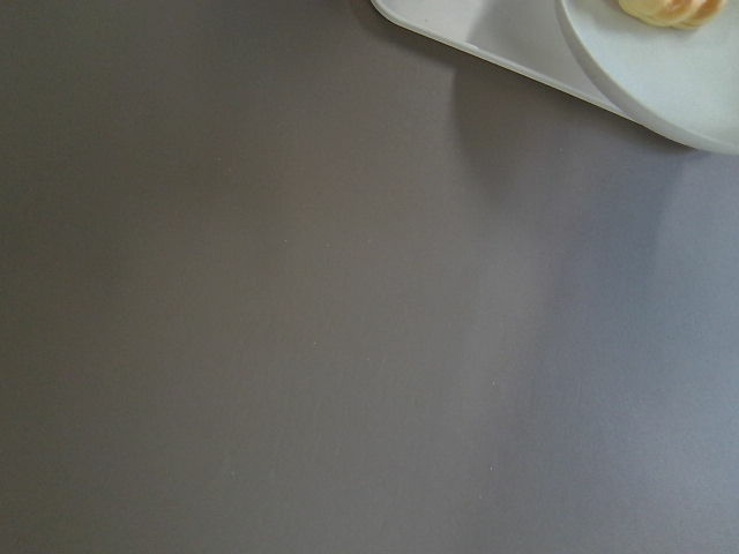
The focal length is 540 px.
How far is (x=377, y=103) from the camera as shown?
0.342 metres

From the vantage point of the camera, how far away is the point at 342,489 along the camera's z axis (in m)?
0.319

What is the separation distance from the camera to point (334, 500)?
1.040 ft

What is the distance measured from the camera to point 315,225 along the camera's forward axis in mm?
327

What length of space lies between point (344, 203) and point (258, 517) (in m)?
0.191

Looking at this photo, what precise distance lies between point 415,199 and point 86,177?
19.2cm

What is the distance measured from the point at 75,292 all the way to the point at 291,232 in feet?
0.400

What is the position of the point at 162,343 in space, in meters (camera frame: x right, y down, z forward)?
(-0.116, 0.035, 0.299)

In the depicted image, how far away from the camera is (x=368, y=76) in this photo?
1.122 feet

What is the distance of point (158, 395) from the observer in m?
0.297

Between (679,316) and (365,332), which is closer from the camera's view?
(365,332)

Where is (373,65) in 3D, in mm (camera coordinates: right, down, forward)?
(2, -137, 343)

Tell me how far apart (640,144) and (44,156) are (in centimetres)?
38.9

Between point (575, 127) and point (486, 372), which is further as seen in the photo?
point (575, 127)

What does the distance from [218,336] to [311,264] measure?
2.67 inches

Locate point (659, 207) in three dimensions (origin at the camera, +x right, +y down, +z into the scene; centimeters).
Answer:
(21.2, -5.3, 39.2)

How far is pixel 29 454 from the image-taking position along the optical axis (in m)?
0.279

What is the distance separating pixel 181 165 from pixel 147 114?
3.4 cm

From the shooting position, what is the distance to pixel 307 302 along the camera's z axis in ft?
1.055

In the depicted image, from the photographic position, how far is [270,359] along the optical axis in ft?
1.030
